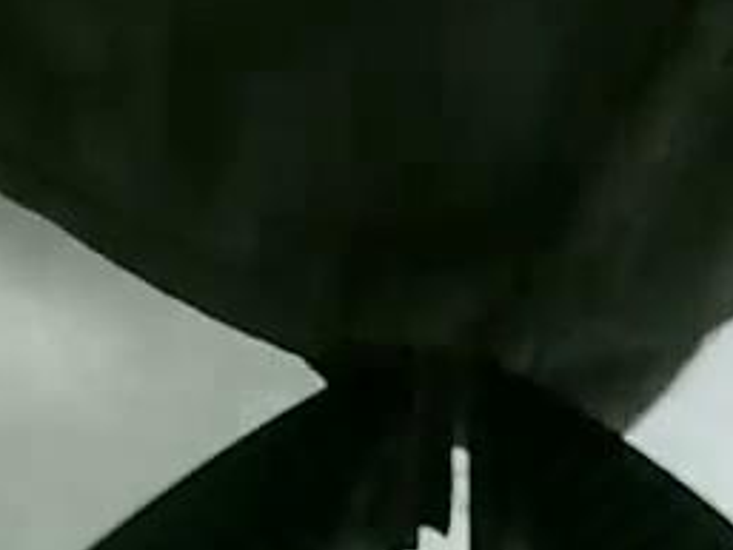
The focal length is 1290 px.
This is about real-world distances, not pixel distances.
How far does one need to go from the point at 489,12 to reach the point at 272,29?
24mm

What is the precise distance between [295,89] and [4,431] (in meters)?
0.060

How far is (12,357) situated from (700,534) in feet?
0.309

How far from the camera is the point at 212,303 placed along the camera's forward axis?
153 mm

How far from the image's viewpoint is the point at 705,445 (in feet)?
0.535

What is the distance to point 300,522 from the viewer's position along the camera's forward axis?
108 mm

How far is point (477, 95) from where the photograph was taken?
144 mm

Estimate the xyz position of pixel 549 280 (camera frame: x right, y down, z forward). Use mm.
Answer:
(21, 1, 147)

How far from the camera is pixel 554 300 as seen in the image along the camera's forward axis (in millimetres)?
147

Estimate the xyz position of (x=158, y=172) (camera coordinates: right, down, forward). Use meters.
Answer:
(-0.023, -0.012, 0.147)

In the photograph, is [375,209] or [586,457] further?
[375,209]

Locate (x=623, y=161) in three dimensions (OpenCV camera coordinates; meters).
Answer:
(0.029, -0.013, 0.144)

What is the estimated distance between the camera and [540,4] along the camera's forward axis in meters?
0.142

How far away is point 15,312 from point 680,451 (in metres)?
0.085

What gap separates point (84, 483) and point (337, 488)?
0.065 metres

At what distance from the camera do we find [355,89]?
145 millimetres

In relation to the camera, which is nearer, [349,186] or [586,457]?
[586,457]

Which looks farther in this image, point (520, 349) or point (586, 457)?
point (520, 349)

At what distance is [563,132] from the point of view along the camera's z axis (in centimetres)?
14.4

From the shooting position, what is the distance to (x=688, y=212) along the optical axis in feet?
0.475
